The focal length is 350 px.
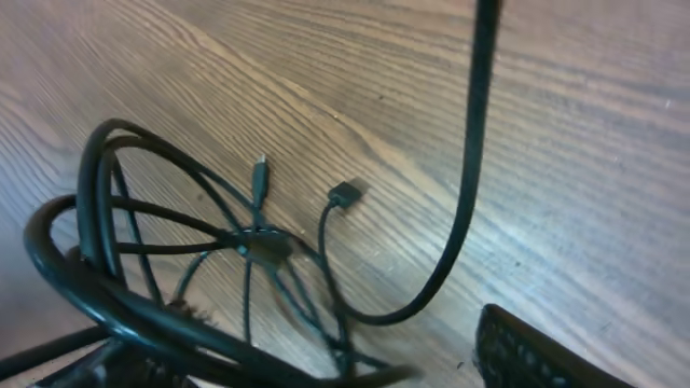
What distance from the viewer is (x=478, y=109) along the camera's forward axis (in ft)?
0.764

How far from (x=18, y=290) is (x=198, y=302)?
177 millimetres

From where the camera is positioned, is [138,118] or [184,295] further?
[138,118]

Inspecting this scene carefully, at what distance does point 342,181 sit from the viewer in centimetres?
24.4

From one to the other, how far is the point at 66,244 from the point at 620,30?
0.443 meters

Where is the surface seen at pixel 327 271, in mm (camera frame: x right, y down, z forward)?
(-10, 52, 229)

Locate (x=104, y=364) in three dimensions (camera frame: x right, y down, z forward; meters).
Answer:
(-0.042, 0.030, 0.061)

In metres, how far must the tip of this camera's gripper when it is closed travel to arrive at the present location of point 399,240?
0.133

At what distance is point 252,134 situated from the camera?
0.274 metres

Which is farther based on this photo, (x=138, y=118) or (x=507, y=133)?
(x=138, y=118)

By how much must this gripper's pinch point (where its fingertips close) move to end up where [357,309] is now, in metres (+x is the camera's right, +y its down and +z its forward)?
(0.009, 0.038, 0.123)

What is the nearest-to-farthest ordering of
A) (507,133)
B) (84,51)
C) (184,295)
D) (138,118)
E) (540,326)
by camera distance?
(540,326)
(507,133)
(184,295)
(138,118)
(84,51)

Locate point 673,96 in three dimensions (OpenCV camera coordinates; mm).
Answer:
(195, -56, 205)

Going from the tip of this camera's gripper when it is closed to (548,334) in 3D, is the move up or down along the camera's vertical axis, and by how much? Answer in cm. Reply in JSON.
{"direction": "down", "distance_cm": 4.3}

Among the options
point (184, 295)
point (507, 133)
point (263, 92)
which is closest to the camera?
point (507, 133)

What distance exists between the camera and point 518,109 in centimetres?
22.6

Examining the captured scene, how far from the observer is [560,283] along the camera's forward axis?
193 millimetres

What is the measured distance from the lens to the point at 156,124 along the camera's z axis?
11.96 inches

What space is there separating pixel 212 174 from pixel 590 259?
0.845 ft

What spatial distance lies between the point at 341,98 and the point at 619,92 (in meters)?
0.178

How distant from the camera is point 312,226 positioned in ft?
0.789

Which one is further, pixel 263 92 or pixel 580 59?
pixel 263 92

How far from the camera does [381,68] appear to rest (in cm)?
26.1

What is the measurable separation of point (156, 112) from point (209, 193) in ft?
0.333

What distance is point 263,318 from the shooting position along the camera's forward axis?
23.2 centimetres

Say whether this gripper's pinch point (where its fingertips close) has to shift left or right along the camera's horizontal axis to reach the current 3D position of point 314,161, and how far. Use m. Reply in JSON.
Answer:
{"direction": "left", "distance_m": 0.020}

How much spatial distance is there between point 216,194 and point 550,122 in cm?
23.7
